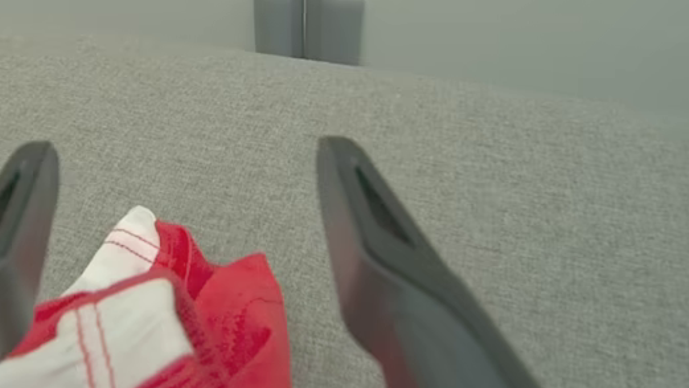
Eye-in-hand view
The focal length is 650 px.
Question: Can you tell how far the spot at (642, 113) is from the camera? Measure in metres. Reply in plain English.
Answer: 0.326 metres, roughly.

Question: Depth estimate for the spot at (516, 125), please. Measure in metres. Reply in plain English.
Answer: I'd say 0.312 metres.

Question: From where the camera stands, is the spot at (553, 248) or the spot at (0, 262) closer? Reply in plain English.
Answer: the spot at (0, 262)

Question: Along the viewing direction, how far away is the spot at (15, 200)? Measure in metres. Reply in plain English.
Answer: 0.086 metres from the camera.

Question: How far apart, point to point, are the spot at (642, 113) and the spot at (516, 125)? Measure in metres. Reply in plain English.
Answer: Straight line: 0.056 metres.

Question: which one closer to camera, the spot at (540, 200) or the spot at (607, 386)? Reply in plain English.
Answer: The closer one is the spot at (607, 386).

Question: Not the pixel distance, the real one: how far is the spot at (553, 248) from the spot at (15, 200)? Measure in metres. Reply in plain English.
Answer: I'd say 0.210 metres.

